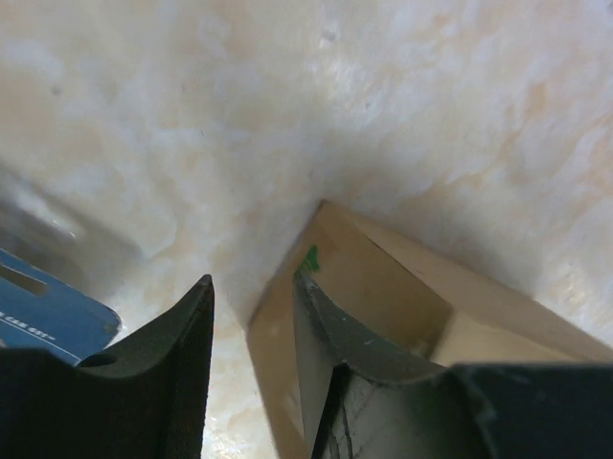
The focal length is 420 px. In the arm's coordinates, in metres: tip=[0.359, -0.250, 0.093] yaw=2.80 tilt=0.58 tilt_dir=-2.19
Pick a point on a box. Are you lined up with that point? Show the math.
Box: at (442, 310)
Where the gripper would land: (230, 222)
Offset right in the picture ≈ 0.054 m
Offset up in the picture ≈ 0.000 m
Picture right, in the arm's axes = (cos(yaw), sin(yaw)) = (cos(2.80), sin(2.80)) = (-0.942, 0.335)
Picture up, in the arm's axes = (-sin(yaw), cos(yaw)) = (-0.335, -0.942)
Move = offset right · picture right + offset up · picture up = 0.054 · (-0.942, 0.335) + 0.000 · (-0.335, -0.942) = (-0.051, 0.018) m
New position = tip + move = (0.359, -0.250) + (-0.051, 0.018) = (0.308, -0.232) m
Distance to move = √((-0.051)² + 0.018²) = 0.054 m
Lined up (within 0.02 m)? 0.054 ≥ 0.02, so no
